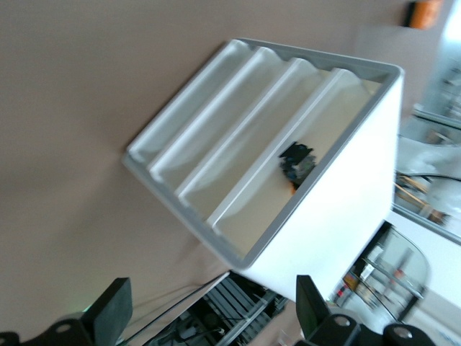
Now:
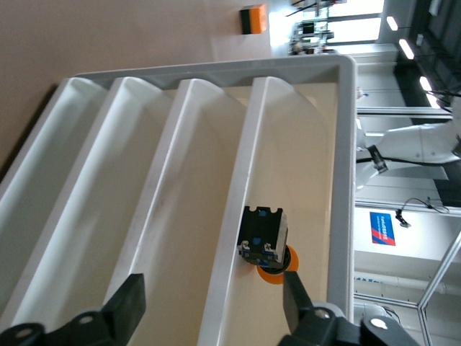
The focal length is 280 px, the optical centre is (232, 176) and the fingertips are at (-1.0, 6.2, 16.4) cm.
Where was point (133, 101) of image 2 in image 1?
[263, 63]
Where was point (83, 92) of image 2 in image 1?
[239, 50]
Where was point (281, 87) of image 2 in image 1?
[351, 78]
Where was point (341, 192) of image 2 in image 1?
[338, 144]
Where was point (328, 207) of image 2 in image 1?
[327, 150]
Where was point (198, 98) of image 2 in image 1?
[301, 71]
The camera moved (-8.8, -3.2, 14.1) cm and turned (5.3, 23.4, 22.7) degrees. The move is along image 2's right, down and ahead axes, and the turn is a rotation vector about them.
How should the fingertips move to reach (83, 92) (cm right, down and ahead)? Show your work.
In image 1: (239, 50)
Lens distortion: small, but the shift is too small to rely on once the turn is undone
Depth ≈ 28.1 cm
Right of the camera ≈ -15.2 cm
Down from the camera ≈ -8.5 cm
From the fingertips = (right, down, depth) - fingertips = (-15.2, -8.5, 28.1) - (-1.0, 6.2, 16.4) = (-14.2, -14.7, 11.7) cm
Is that point where the fingertips would close? no
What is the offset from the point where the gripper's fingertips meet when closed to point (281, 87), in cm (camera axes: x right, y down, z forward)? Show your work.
In image 1: (351, 78)
Lens distortion: small
With the camera's turn undone = (351, 78) rotated by (-5.3, -23.4, -22.7) degrees = (194, 97)
Disparity in x = 194 - 281 = -87 px
Pixels from centre = 194 - 232 = -38 px
Depth = (focal length * move right - pixels from centre * move ahead) / disparity = (280 * (-8.8) - (-38) * 14.1) / (-87) = (-2464 - (-535.8)) / (-87) = -1928.2 / (-87) = 22.2 cm
Right of the camera = (x - centre x) * depth / focal length = (281 - 232) * 22.2 / 280 = 3.9 cm
Down from the camera = (y - centre y) * depth / focal length = (87 - 176) * 22.2 / 280 = -7.1 cm
From the fingertips = (right, down, depth) - fingertips = (3.9, -7.1, 22.2) - (-1.0, 6.2, 16.4) = (4.9, -13.3, 5.8) cm
Is that point where the fingertips would close? no
